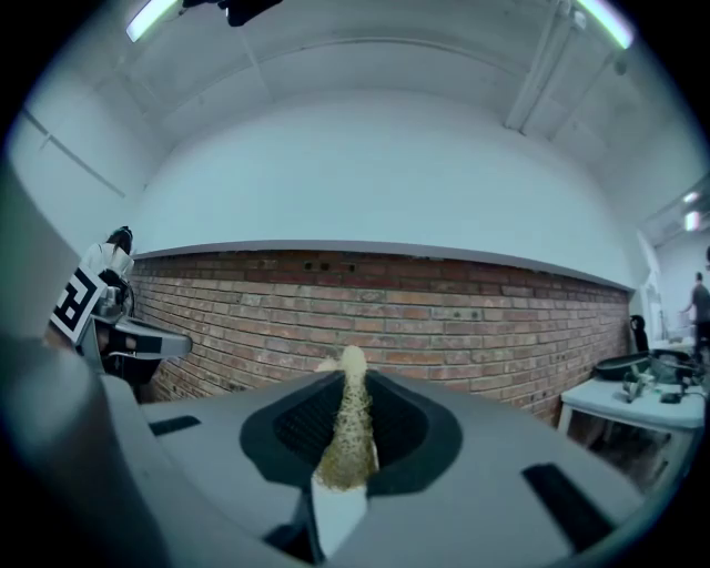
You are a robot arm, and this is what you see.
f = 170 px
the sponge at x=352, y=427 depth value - 8.5 centimeters
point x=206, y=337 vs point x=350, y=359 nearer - Point x=350, y=359
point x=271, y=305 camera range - 68.0 centimeters
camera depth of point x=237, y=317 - 67.4 centimeters
